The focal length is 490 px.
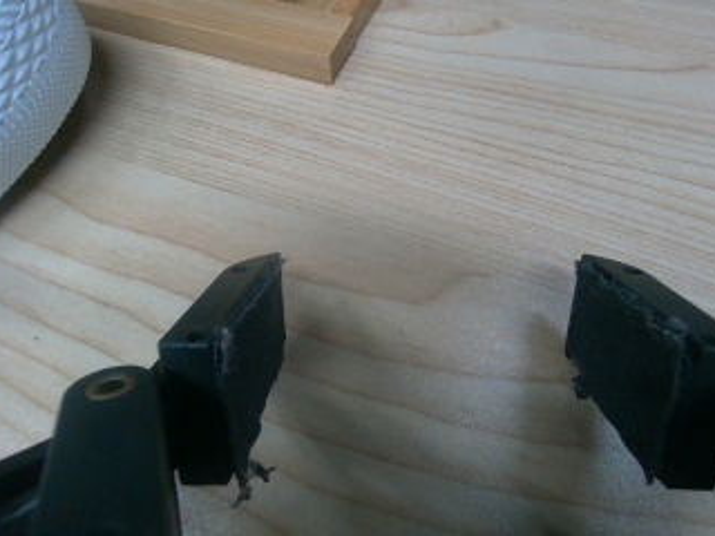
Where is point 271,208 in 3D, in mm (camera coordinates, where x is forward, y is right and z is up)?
(128, -22, 15)

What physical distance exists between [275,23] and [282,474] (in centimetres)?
12.9

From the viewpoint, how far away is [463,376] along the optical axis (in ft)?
0.339

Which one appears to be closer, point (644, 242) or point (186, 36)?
point (644, 242)

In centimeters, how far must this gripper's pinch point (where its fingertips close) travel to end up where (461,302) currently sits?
1.0

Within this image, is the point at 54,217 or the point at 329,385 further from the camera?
the point at 54,217

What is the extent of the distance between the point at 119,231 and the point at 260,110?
0.053 meters

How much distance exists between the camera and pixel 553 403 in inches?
3.92

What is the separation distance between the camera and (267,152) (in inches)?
5.44

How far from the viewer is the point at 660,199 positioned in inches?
4.86

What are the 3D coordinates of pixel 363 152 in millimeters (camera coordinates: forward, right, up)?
(136, 2, 32)

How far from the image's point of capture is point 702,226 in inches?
4.69

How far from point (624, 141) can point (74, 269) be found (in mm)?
150

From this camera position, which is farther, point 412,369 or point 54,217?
point 54,217

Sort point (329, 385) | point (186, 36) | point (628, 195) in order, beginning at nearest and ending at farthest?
1. point (329, 385)
2. point (628, 195)
3. point (186, 36)

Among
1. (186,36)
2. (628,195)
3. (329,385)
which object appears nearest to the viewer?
(329,385)

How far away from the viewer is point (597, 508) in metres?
0.089

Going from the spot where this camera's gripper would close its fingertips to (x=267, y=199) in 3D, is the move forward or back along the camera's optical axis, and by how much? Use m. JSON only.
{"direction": "forward", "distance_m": 0.018}

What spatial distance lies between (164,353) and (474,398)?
64 millimetres

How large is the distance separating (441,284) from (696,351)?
0.060m

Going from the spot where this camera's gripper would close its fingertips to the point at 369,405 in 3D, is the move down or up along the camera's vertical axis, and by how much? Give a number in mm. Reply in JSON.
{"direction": "down", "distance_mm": 22}

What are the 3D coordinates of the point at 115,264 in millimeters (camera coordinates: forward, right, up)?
(122, -60, 1)

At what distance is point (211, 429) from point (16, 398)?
6.6 cm

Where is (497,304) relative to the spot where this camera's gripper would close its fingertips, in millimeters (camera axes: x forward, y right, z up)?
(-1, 18, -2)

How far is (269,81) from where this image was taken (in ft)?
0.501

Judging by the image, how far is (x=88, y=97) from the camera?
0.502ft

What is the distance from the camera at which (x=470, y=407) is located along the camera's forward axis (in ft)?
0.328
